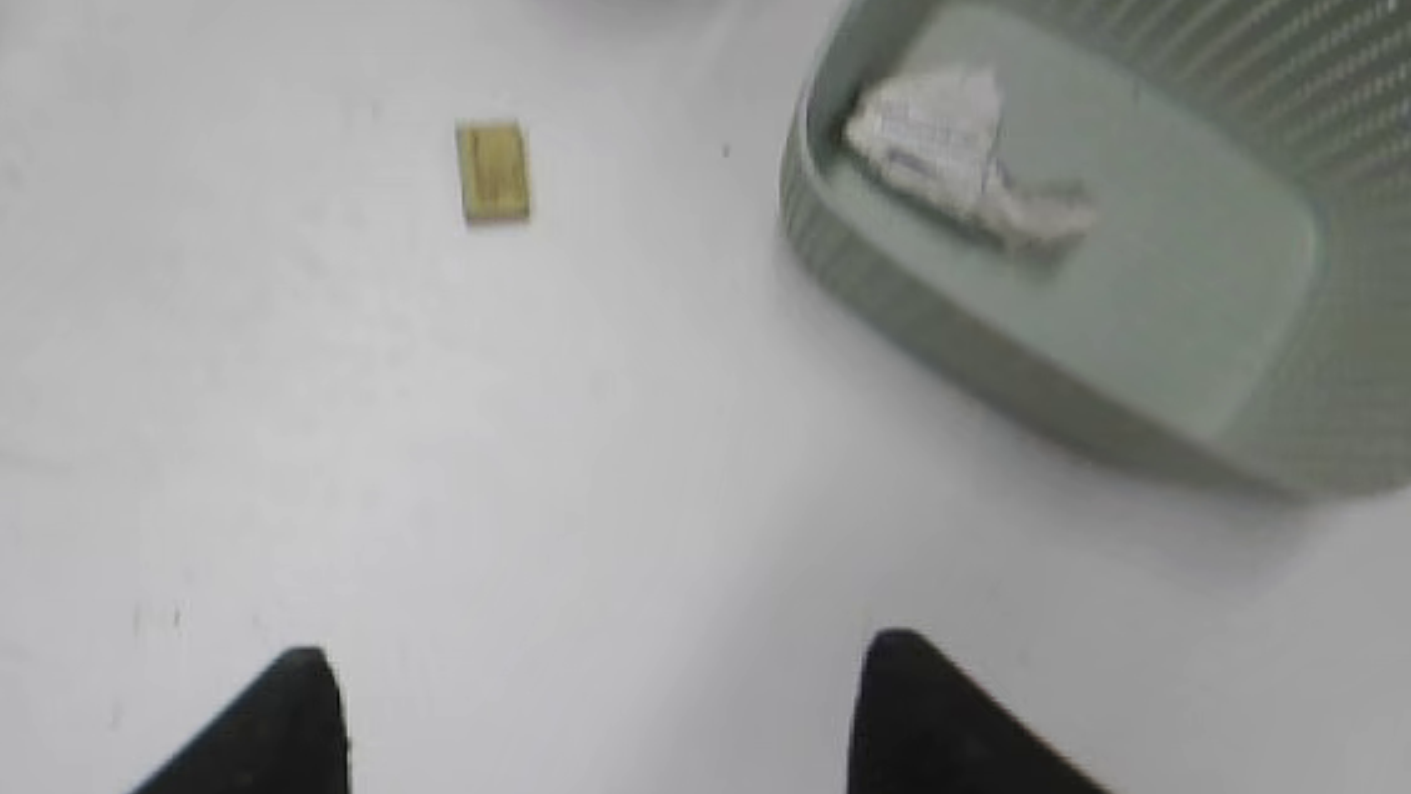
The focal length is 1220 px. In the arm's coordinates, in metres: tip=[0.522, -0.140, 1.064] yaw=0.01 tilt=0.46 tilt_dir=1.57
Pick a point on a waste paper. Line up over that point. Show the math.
Waste paper: at (965, 148)
Where the gripper would land: (584, 577)
Gap right in the image ≈ 0.124 m
Gap up in the image ≈ 0.140 m
Image right, in the arm's axes = (cos(yaw), sin(yaw)) = (cos(0.01), sin(0.01)) = (1.000, 0.010)
Image up, in the arm's axes = (-sin(yaw), cos(yaw)) = (-0.010, 1.000)
Move = gap right · image right + gap up · image up = 0.124 · (1.000, 0.010) + 0.140 · (-0.010, 1.000) = (0.123, 0.141) m
Target = tip + move = (0.522, -0.140) + (0.123, 0.141) = (0.645, 0.001) m
Length of the move = √(0.123² + 0.141²) = 0.187 m
Lined up before moving (within 0.02 m)? 0.187 ≥ 0.02, so no
